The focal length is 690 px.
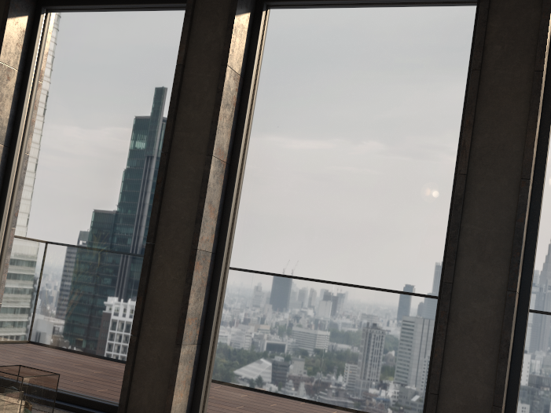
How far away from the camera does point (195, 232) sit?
172 inches

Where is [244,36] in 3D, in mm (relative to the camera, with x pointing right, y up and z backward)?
(-209, 1131, -4673)

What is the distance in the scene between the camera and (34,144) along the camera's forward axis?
537cm

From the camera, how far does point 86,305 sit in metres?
4.95

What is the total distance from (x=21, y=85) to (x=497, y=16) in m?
3.57

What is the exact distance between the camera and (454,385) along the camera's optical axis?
3.66 meters

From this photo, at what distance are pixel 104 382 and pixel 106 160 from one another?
1589 mm

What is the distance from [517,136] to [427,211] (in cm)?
69

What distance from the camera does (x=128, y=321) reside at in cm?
479

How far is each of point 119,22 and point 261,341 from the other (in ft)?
8.61

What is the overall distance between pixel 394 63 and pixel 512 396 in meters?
2.11

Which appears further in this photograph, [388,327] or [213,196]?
[213,196]

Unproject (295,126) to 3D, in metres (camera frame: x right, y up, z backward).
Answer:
(0.13, 0.53, -4.57)

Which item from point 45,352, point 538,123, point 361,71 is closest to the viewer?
point 538,123

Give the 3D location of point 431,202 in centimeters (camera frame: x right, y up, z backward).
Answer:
(94, 3, -415)

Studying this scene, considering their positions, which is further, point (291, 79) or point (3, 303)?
point (3, 303)

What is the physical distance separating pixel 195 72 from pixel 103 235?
136cm

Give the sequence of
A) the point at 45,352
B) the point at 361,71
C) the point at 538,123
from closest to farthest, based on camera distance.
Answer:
the point at 538,123, the point at 361,71, the point at 45,352

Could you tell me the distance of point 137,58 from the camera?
5.14m

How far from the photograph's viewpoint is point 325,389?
4.19 meters

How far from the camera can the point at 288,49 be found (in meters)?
4.69

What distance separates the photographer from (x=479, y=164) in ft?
12.5

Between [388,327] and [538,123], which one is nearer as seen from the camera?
[538,123]
